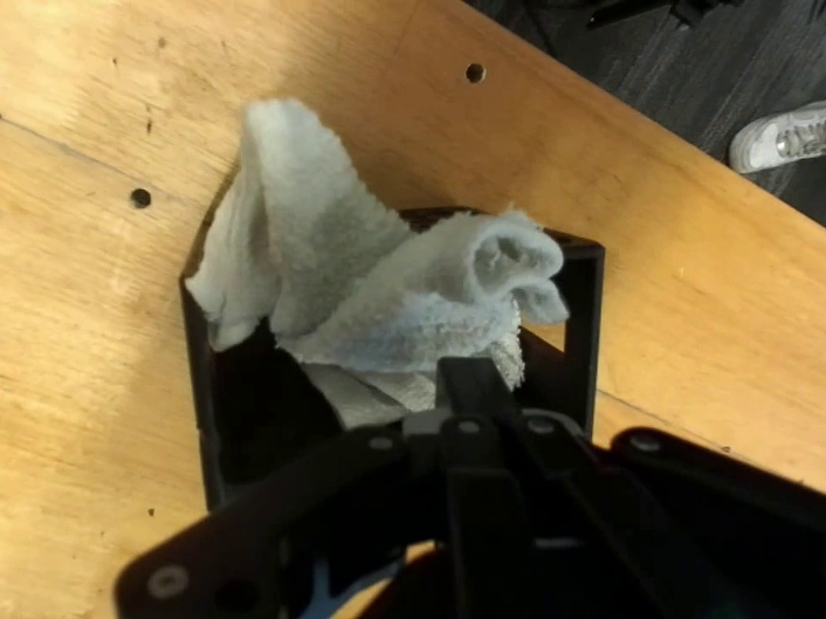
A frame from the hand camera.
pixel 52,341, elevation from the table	0.0 cm
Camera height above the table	31.5 cm
